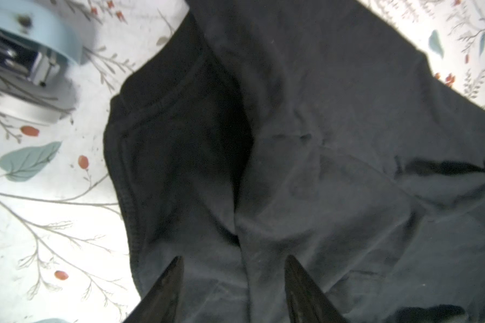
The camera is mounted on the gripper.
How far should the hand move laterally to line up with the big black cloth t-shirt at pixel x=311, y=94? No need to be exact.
right: 2 in
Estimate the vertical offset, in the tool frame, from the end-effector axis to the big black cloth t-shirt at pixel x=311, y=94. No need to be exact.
up: 3 in
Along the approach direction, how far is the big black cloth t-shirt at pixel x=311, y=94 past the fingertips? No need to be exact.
3 in
